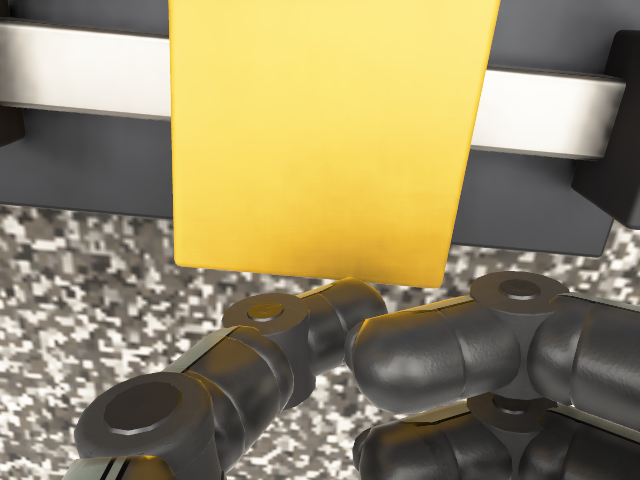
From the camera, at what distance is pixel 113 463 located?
0.228 feet

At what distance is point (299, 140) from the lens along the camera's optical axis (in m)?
0.121

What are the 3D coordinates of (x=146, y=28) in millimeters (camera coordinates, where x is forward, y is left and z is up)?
(158, 53, 64)

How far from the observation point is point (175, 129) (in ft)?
0.395

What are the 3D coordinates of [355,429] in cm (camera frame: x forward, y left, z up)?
(26.0, -1.8, -9.4)

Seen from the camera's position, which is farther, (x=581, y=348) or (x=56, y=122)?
(x=56, y=122)

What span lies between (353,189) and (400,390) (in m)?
0.059

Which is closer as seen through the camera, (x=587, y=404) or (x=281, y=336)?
(x=587, y=404)

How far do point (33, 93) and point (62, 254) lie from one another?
93 millimetres

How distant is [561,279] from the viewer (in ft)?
0.739

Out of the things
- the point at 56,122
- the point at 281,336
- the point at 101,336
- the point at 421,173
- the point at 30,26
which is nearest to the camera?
the point at 281,336

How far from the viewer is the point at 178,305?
0.766 ft

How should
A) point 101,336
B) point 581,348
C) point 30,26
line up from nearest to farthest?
1. point 581,348
2. point 30,26
3. point 101,336

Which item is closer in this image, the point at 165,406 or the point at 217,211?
the point at 165,406

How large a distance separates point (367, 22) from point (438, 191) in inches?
1.64

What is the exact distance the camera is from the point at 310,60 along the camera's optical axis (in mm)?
114

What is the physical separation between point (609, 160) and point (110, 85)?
0.478 feet

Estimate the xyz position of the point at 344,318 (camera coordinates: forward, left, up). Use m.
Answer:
(0.111, -0.005, -0.017)

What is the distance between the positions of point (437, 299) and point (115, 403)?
0.171 meters

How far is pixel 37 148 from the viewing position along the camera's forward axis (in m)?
0.174

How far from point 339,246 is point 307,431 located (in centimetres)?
16.1

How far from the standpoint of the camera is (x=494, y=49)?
0.522 ft

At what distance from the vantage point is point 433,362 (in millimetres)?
77
